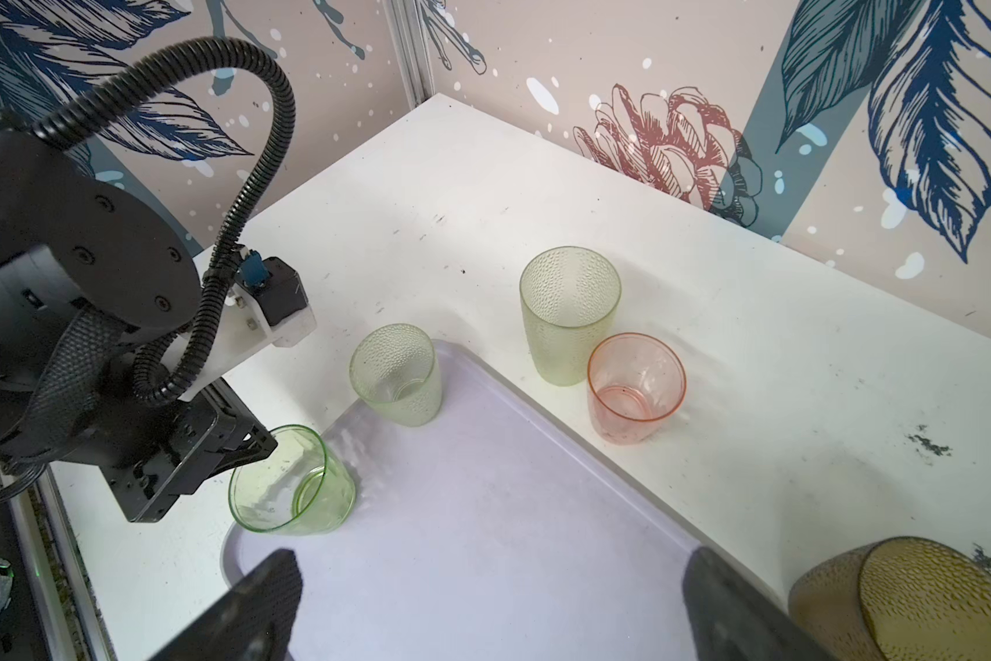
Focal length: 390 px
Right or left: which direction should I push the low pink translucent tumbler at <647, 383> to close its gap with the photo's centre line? left
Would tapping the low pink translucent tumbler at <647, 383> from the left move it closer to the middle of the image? no
